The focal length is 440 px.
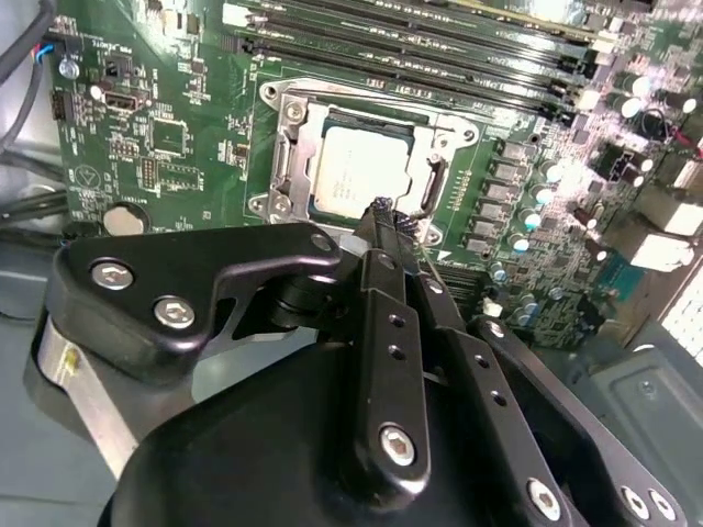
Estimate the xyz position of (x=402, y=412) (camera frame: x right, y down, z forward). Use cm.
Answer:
(0.8, 2.4, 6.8)

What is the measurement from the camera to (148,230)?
23.0 cm

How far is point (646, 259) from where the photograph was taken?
0.684ft

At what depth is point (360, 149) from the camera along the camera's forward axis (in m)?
0.200

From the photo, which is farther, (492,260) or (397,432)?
(492,260)

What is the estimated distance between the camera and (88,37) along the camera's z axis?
183 millimetres

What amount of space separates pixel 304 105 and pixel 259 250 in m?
0.117

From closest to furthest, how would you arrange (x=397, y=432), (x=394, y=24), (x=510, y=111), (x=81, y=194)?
(x=397, y=432)
(x=394, y=24)
(x=510, y=111)
(x=81, y=194)

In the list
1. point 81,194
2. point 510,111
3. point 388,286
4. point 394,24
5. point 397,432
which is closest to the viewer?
point 397,432

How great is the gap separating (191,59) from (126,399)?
0.167 m

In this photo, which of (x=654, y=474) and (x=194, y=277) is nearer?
(x=194, y=277)

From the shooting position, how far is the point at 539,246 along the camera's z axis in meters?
0.238

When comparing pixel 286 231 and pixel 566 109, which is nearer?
pixel 286 231

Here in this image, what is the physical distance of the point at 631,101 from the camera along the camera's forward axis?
0.624 feet

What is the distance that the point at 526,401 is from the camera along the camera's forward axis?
0.100 m

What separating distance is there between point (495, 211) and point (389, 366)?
0.163m

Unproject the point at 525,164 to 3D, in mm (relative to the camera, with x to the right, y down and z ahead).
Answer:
(86, -48, 213)

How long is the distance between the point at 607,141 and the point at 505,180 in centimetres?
5.1

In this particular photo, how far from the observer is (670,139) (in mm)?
207

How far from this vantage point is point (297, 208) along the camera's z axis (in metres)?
0.217

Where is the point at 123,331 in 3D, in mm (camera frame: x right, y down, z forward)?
(-34, 11, 66)

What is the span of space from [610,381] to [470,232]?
10.1 cm
